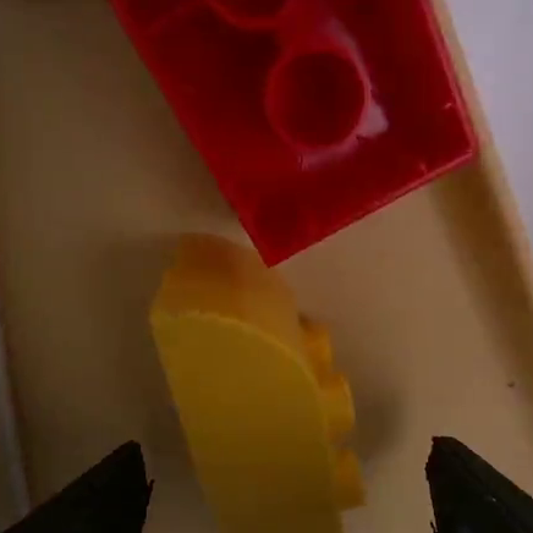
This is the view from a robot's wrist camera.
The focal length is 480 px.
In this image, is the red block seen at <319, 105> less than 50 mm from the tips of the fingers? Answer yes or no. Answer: no
